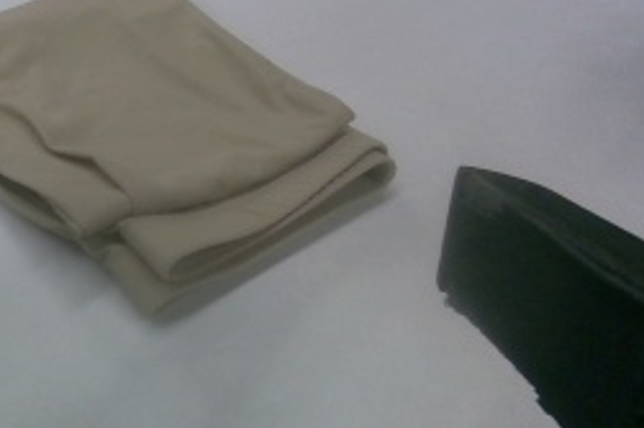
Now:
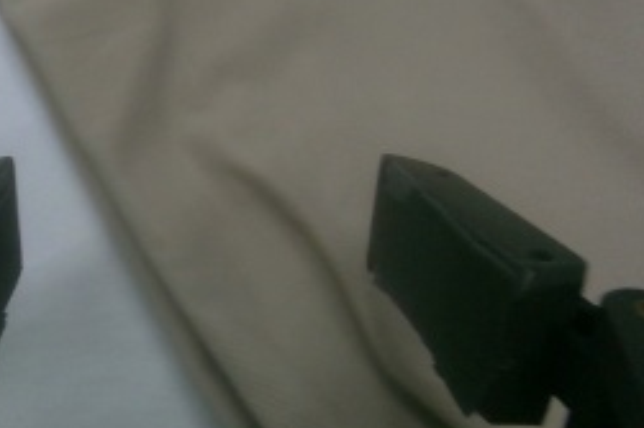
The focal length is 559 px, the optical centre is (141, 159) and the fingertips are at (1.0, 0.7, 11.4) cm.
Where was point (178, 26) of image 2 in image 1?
out of view
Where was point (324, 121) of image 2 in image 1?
[43, 87]
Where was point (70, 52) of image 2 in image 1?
out of view
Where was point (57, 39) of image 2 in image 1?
out of view
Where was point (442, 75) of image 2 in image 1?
[99, 64]
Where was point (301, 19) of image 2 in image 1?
[34, 53]
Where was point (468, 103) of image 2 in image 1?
[110, 72]
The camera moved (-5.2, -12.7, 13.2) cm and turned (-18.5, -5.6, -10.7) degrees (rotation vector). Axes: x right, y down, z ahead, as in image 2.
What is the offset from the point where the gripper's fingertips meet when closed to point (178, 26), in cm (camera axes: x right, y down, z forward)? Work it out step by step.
Match in image 1: out of view, so can't triangulate
Depth by eye ≈ 14.7 cm
Right of the camera = (x − centre x) × depth ÷ focal length = (178 − 141) × 14.7 ÷ 559 = 1.0 cm
Down from the camera = (y − centre y) × depth ÷ focal length = (26 − 159) × 14.7 ÷ 559 = -3.5 cm
Offset = (right, down, depth) − fingertips = (1.0, -3.5, 14.7) − (1.0, 0.7, 11.4) = (0.0, -4.2, 3.3) cm
Would the fingertips close on that exact spot? no
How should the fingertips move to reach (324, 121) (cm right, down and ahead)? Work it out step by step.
Match in image 1: (43, 87)
Lens distortion: small
Corrected for the turn = (43, 87) rotated by (18.5, 5.6, 10.7) degrees = (126, -123)
Shift in y = -123 − 121 = -244 px
Pixels from centre = -123 − 159 = -282 px
Depth = (focal length × move down − pixels from centre × move ahead) ÷ shift = (559 × (-12.7) − (-282) × 13.2) ÷ (-244) = (-7099.3 − (-3722.4)) ÷ (-244) = -3376.9 ÷ (-244) = 13.8 cm
Right of the camera = (x − centre x) × depth ÷ focal length = (324 − 141) × 13.8 ÷ 559 = 4.5 cm
Down from the camera = (y − centre y) × depth ÷ focal length = (121 − 159) × 13.8 ÷ 559 = -0.9 cm
Offset = (right, down, depth) − fingertips = (4.5, -0.9, 13.8) − (1.0, 0.7, 11.4) = (3.5, -1.6, 2.4) cm
Would the fingertips close on that exact spot? no
